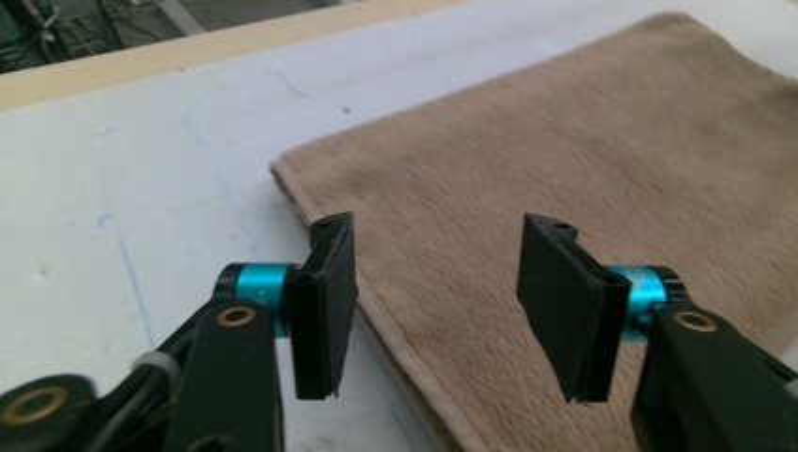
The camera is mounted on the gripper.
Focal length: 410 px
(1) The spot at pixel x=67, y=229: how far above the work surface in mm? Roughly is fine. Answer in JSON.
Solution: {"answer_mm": 0}
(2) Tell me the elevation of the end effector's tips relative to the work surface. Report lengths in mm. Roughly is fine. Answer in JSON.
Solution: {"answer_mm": 76}
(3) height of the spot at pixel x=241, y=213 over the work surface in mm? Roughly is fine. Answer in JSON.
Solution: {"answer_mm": 0}
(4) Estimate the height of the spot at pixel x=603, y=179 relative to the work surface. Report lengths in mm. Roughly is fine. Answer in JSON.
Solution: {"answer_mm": 23}
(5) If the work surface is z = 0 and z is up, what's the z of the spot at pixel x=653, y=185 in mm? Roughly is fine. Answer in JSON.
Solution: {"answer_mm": 23}
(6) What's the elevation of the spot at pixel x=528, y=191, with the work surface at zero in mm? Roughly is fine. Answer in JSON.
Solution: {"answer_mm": 22}
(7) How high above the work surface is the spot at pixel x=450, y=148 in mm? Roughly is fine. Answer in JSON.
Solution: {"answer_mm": 24}
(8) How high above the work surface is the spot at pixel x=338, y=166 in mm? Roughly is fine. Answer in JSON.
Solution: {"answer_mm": 23}
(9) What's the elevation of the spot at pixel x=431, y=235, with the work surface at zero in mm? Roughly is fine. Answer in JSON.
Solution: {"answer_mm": 21}
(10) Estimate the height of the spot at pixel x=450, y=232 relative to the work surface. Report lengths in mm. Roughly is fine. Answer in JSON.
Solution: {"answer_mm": 21}
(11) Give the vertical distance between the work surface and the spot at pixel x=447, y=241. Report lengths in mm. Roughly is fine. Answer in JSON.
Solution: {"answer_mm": 21}
